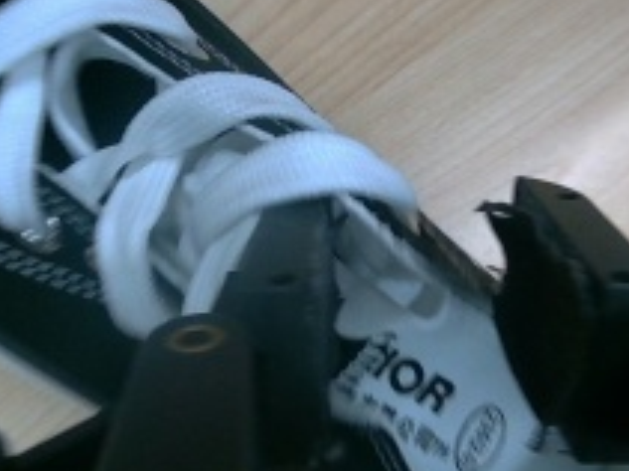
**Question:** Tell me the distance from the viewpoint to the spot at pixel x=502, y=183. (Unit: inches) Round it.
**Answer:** Approximately 7 inches.

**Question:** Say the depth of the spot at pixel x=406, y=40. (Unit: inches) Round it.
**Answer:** Depth: 7 inches.

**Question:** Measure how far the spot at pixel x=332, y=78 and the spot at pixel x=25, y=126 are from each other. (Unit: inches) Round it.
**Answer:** Approximately 3 inches.

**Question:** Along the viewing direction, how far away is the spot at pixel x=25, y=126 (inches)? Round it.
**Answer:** 5 inches or so.

